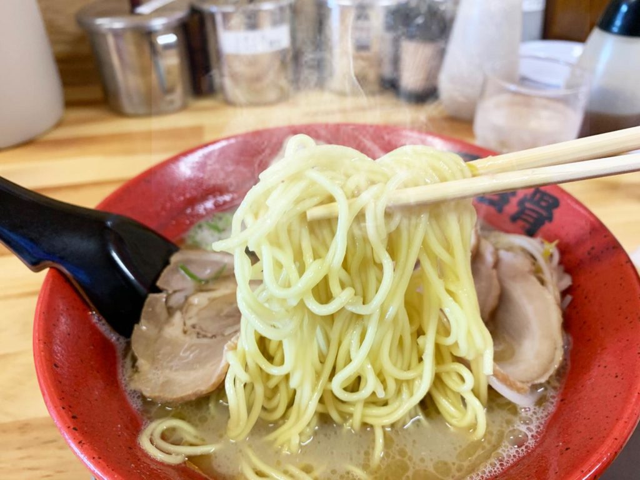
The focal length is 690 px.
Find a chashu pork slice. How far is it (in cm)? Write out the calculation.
Position in the image: (524, 325)
Edge pixels: (517, 252), (529, 389)
Apparent size = sqrt((529 - 517)^2 + (389 - 252)^2) = 138 px
Actual size: about 6.3 cm
Depth = focal length * actual size / apparent size = 690 * 6.3 / 138 = 31.5 cm
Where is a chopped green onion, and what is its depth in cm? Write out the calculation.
Position in the image: (198, 278)
Edge pixels: (182, 271), (220, 275)
Apparent size = sqrt((220 - 182)^2 + (275 - 271)^2) = 38 px
Actual size: about 1.9 cm
Depth = focal length * actual size / apparent size = 690 * 1.9 / 38 = 34.5 cm
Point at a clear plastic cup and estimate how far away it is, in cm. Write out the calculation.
Position in the image: (530, 104)
Edge pixels: (474, 127), (587, 82)
Apparent size = sqrt((587 - 474)^2 + (127 - 82)^2) = 122 px
Actual size: about 7.9 cm
Depth = focal length * actual size / apparent size = 690 * 7.9 / 122 = 44.7 cm
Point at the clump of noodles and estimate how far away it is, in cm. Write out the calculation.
Position in the image: (354, 297)
Edge pixels: (354, 151), (354, 427)
Apparent size = 427 - 151 = 276 px
Actual size: about 11.4 cm
Depth = focal length * actual size / apparent size = 690 * 11.4 / 276 = 28.5 cm
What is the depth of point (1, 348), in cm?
32.4
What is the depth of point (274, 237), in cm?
27.5
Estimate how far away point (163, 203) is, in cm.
38.1
